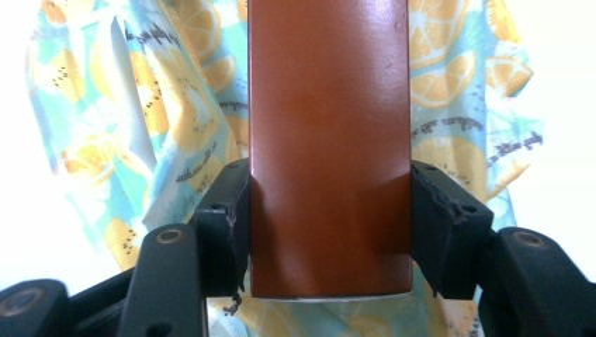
[request] distance from the brown box near (331, 141) to the printed cloth near (142, 106)?
Options: 126 millimetres | 89 millimetres
[reply] 126 millimetres
[request] From this vantage point, how far off is the spot at pixel (208, 91)?
Options: 326 millimetres | 1323 millimetres | 162 millimetres | 656 millimetres
[reply] 162 millimetres
[request] how far between the spot at pixel (387, 186) and the spot at pixel (231, 259)
Options: 70 millimetres | 109 millimetres | 44 millimetres | 172 millimetres
[reply] 44 millimetres
[request] please estimate depth for the brown box near (331, 141)
Options: 84 millimetres | 241 millimetres | 142 millimetres
[reply] 84 millimetres
[request] Taking depth into account, what's the distance between the spot at pixel (301, 31) and the spot at pixel (208, 91)?
Options: 216 millimetres | 90 millimetres | 139 millimetres
[reply] 90 millimetres
